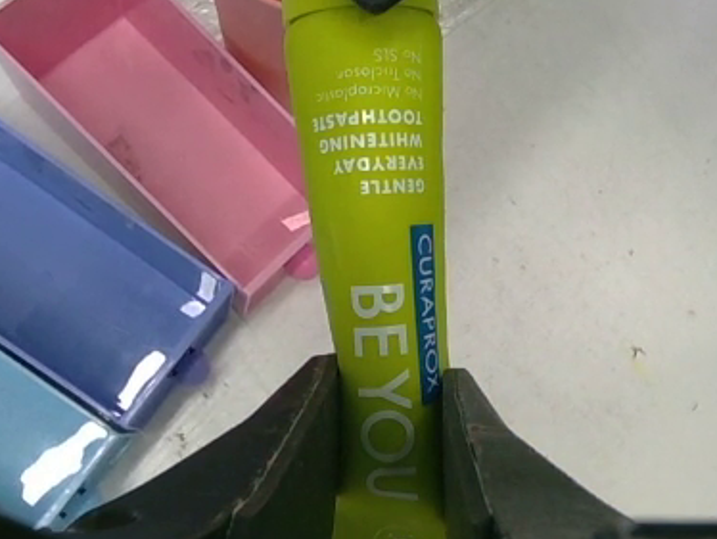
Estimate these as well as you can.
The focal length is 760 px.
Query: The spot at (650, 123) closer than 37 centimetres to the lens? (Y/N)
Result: N
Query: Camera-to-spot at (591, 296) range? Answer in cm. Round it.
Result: 44 centimetres
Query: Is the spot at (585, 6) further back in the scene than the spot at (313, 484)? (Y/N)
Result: Y
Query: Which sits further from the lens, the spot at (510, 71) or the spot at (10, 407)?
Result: the spot at (510, 71)
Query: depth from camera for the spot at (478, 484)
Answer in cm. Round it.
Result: 8 centimetres
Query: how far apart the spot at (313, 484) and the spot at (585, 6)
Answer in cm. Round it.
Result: 44 centimetres
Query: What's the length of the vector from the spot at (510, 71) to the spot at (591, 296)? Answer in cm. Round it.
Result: 15 centimetres
